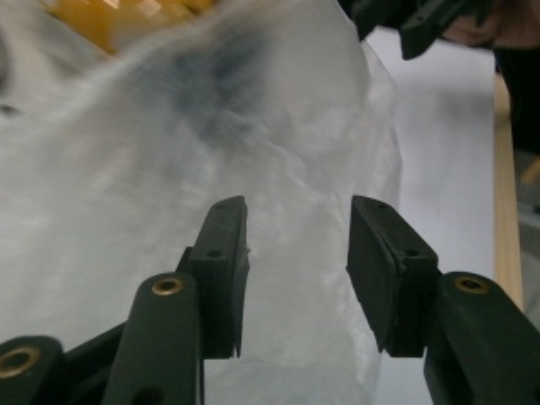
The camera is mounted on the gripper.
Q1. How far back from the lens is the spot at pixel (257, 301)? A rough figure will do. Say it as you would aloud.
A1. Nineteen centimetres

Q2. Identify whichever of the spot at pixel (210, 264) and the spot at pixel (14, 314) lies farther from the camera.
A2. The spot at pixel (14, 314)

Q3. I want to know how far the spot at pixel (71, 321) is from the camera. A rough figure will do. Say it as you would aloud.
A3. Eighteen centimetres

